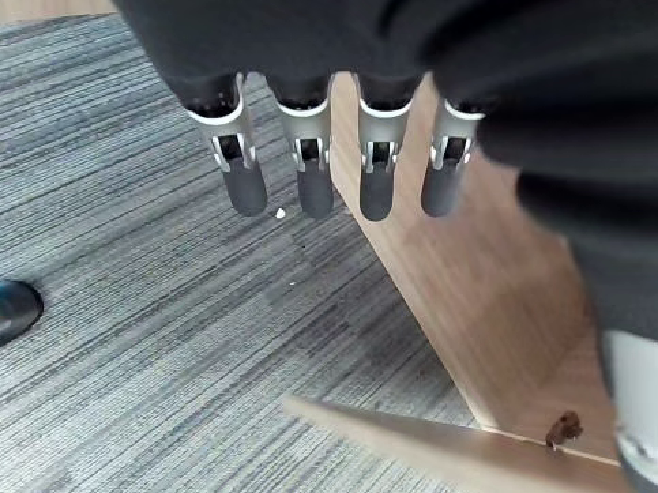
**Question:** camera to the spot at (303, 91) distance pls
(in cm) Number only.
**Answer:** 11.4

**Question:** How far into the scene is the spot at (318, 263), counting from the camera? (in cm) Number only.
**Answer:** 67.2

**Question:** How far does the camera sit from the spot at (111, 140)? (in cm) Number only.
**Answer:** 59.0

